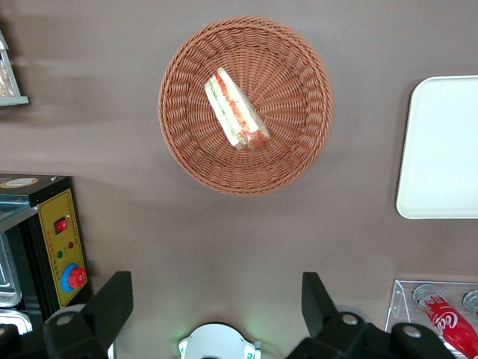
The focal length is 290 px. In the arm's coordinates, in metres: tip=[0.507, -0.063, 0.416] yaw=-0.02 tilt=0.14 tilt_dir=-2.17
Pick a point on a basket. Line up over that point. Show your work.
Basket: pixel (271, 63)
Spot straight below the gripper: (250, 150)
Offset right in the image ~ 0.037 m
Offset up in the image ~ 0.154 m
Image right, in the arm's axes = (cos(yaw), sin(yaw)) = (cos(-0.02), sin(-0.02)) = (1.000, -0.020)
Image up, in the arm's axes = (-sin(yaw), cos(yaw)) = (0.020, 1.000)
Move = offset right * image right + offset up * image up = 0.037 * (1.000, -0.020) + 0.154 * (0.020, 1.000) = (0.040, 0.153) m
Goal = tip + move = (0.507, -0.063) + (0.040, 0.153) = (0.547, 0.090) m
Distance to move = sqrt(0.040**2 + 0.153**2) = 0.158 m
Already lined up (within 0.02 m)? 0.158 >= 0.02, so no
